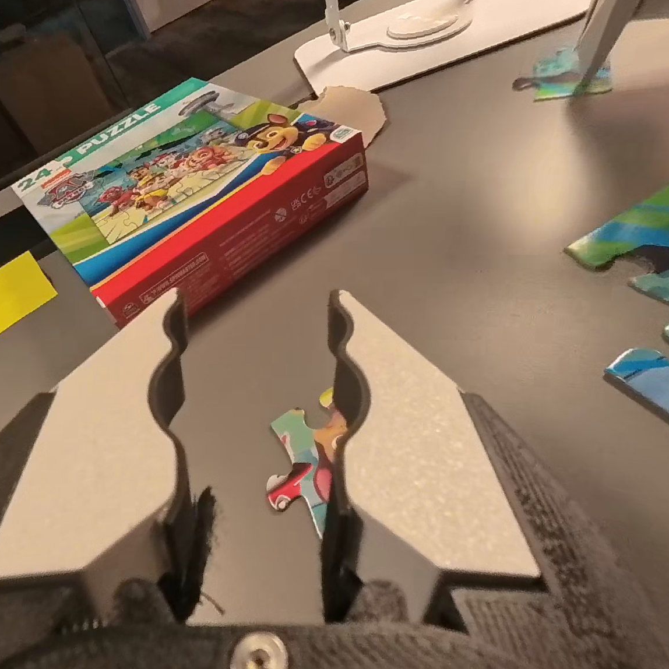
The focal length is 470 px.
Query: Quick one: the spot at (574, 331) or the grey table located at (462, 207), which is farther out from the camera? Answer in a sentence.
Result: Depth comparison of the grey table located at (462, 207) and the spot at (574, 331): the farther is the grey table located at (462, 207).
Query: Pick the nearer of the spot at (53, 341) and the spot at (636, 365). Answer in a sentence.
Result: Of the spot at (53, 341) and the spot at (636, 365), nearest the camera position is the spot at (636, 365).
Query: Estimate the distance from the camera to the red puzzle box located at (201, 195). Measure in inches. Answer in a sentence.
Result: From the viewpoint of this photo, the red puzzle box located at (201, 195) is 10.7 inches away.
Query: How far does the red puzzle box located at (201, 195) sit from the grey table located at (462, 207), in inches? Reply in plain English.
Result: Straight-line distance, the grey table located at (462, 207) to the red puzzle box located at (201, 195): 5.9 inches.
Query: For this image, determine the depth of the spot at (592, 246). Measure in inches. Answer in a sentence.
Result: From where the picture was taken, the spot at (592, 246) is about 9.7 inches away.
Query: Next: the spot at (385, 46) or the spot at (191, 309), which is closer to the camera? Answer in a sentence.
Result: The nearer to the camera, of the spot at (385, 46) and the spot at (191, 309), is the spot at (191, 309).
